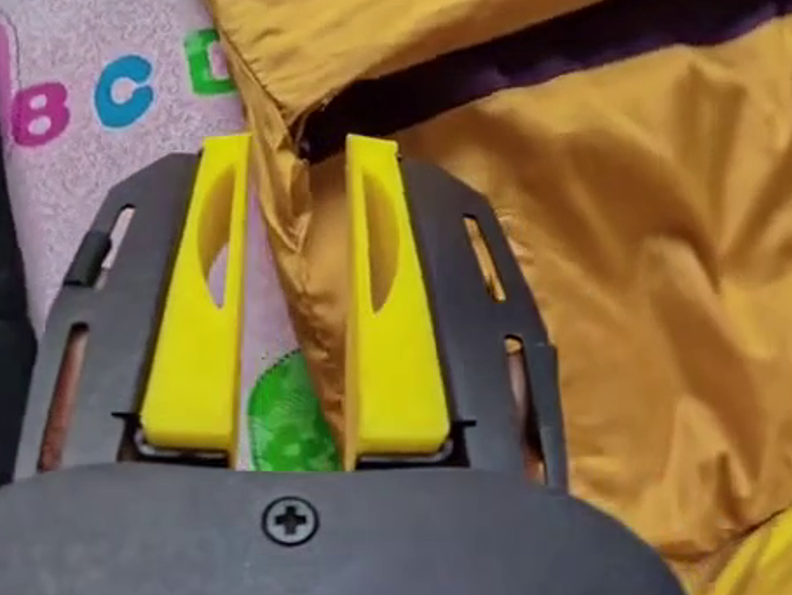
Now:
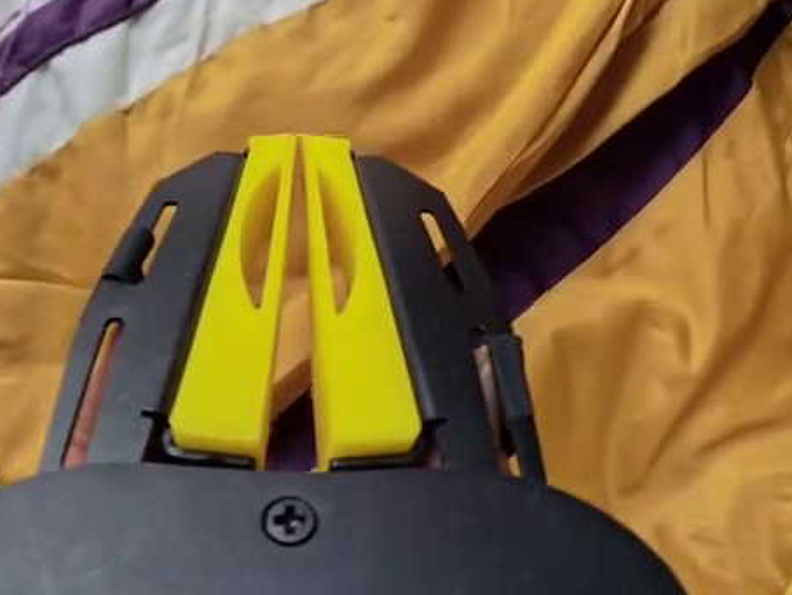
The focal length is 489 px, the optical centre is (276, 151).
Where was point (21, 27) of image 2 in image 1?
out of view
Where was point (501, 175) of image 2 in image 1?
out of view
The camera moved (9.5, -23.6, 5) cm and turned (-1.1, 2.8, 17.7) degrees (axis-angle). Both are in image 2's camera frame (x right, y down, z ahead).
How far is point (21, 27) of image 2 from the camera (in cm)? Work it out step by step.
Match in image 1: out of view, so can't triangulate
Depth ≈ 27.2 cm
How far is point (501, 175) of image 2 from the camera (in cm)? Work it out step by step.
Match in image 1: out of view, so can't triangulate
Depth ≈ 21.7 cm
